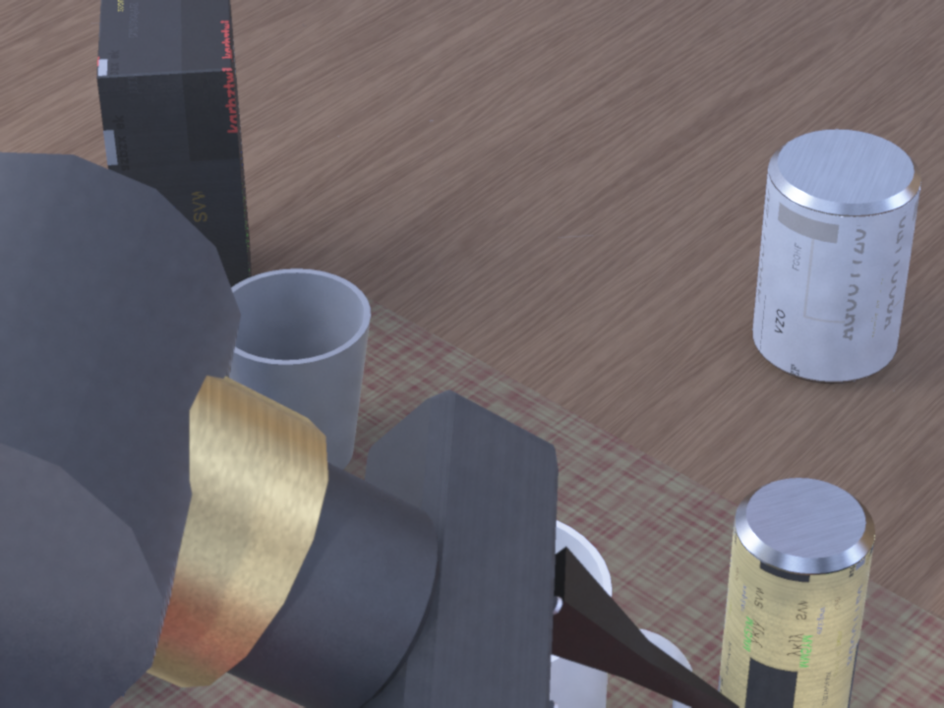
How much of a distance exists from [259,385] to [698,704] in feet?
1.312

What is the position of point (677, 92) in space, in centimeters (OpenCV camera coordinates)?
(12.5, -15.9, 133.1)

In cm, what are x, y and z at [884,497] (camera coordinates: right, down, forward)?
(19.6, 6.8, 104.0)

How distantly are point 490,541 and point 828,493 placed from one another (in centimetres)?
27.8

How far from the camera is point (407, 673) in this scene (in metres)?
0.556

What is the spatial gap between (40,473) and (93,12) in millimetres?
985

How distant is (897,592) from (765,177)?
34.1 centimetres

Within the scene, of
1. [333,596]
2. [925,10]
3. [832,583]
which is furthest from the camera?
[925,10]

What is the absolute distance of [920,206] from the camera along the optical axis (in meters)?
1.233

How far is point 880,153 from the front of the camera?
107.4 cm

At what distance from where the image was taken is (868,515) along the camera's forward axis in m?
0.832

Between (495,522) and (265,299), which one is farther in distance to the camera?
(265,299)

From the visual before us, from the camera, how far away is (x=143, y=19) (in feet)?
3.496

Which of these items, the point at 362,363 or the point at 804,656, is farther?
the point at 362,363

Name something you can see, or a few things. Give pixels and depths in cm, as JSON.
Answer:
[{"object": "can", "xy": [835, 255], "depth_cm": 105.4}]

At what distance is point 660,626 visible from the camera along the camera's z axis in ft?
3.183

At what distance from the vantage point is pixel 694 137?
129.1 cm

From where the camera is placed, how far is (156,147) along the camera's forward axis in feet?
3.444
